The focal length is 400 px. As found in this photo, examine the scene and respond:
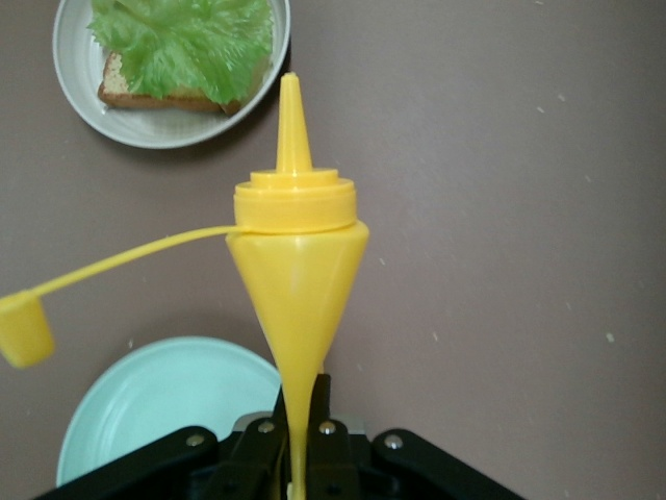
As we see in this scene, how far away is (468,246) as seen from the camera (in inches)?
12.06

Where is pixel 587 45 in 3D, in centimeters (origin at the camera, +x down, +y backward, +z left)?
(-16.3, -31.6, -20.0)

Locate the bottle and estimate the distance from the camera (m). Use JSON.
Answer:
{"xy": [297, 260], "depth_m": 0.116}

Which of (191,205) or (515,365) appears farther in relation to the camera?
(191,205)

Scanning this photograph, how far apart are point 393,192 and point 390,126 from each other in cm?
5.4

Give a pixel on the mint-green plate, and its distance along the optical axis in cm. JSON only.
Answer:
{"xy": [146, 411], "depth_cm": 30.4}

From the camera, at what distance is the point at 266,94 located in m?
0.34

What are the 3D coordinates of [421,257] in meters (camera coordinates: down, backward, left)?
(0.005, -0.308, -0.066)

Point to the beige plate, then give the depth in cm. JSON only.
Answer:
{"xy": [83, 89], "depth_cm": 33.1}

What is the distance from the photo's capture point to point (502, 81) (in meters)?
0.32

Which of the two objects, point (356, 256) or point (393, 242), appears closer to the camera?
point (356, 256)

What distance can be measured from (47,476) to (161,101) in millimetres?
310

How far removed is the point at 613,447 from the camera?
0.927ft

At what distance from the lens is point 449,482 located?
0.306 ft

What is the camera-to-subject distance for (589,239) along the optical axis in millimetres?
300

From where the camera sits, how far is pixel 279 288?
11.9cm

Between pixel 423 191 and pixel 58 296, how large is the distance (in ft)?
1.01

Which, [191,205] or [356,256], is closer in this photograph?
[356,256]

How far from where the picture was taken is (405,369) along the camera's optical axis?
300 millimetres

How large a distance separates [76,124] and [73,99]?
3.2 cm
